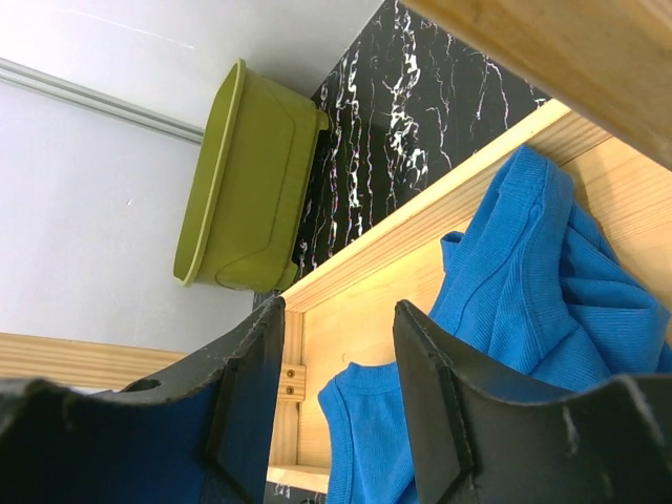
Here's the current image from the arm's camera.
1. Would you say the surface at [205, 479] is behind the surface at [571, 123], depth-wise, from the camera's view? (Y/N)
N.
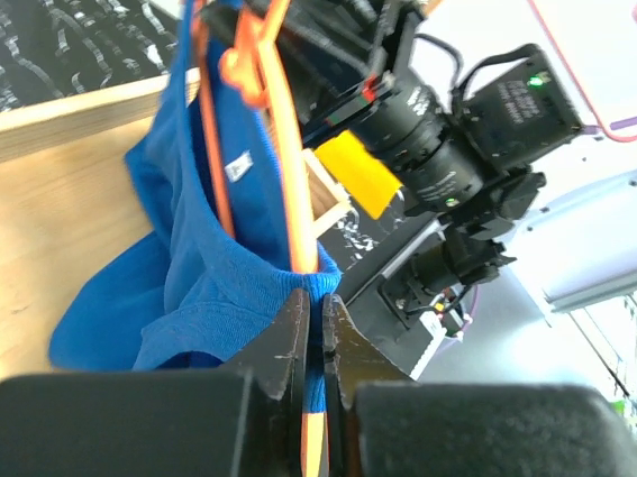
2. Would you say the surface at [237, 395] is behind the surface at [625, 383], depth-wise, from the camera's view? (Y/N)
N.
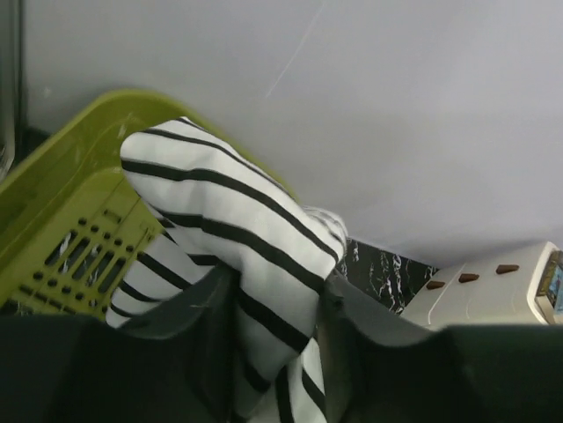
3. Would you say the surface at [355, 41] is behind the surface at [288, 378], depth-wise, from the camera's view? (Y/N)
Y.
